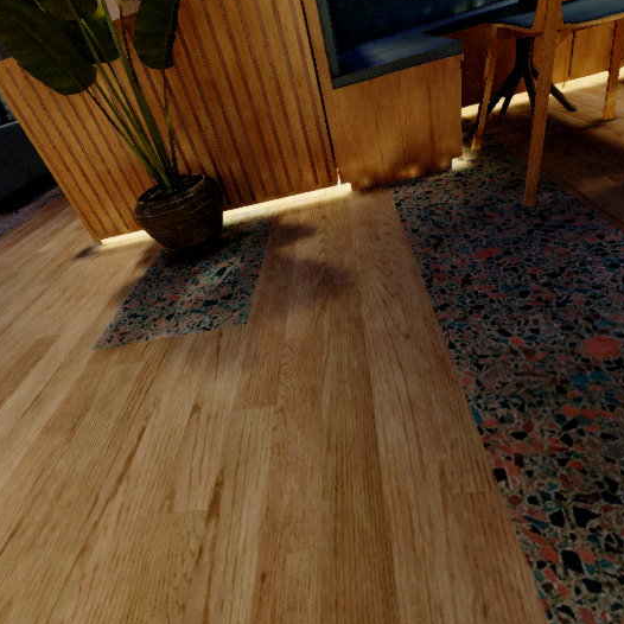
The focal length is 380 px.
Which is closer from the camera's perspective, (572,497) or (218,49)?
(572,497)

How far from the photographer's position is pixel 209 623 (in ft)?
1.81

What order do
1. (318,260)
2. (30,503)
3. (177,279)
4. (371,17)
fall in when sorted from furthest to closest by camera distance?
(371,17) → (177,279) → (318,260) → (30,503)

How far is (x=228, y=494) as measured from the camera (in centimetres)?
69

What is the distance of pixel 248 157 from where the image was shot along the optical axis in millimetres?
1512

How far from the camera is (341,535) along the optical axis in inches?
23.5

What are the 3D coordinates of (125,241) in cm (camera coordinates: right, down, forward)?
(-91, -35, 179)

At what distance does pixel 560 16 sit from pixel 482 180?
1.64ft

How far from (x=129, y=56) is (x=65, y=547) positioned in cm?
136

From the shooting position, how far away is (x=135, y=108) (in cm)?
140

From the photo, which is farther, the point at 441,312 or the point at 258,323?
the point at 258,323

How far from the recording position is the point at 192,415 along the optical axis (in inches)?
33.3

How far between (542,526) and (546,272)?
0.60 m

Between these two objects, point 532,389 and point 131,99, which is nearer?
point 532,389

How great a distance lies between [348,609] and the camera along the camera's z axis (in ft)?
1.74

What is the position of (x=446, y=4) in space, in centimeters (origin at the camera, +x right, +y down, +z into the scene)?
(75, -172, 203)

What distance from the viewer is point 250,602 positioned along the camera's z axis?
1.83 feet

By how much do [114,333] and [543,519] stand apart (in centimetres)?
115

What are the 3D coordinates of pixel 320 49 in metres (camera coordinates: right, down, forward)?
(0.03, -0.92, 1.27)

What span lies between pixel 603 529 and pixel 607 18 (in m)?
1.23

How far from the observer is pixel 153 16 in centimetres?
104

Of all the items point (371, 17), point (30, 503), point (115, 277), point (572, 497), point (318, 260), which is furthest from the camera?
point (371, 17)

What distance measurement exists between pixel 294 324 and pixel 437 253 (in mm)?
462
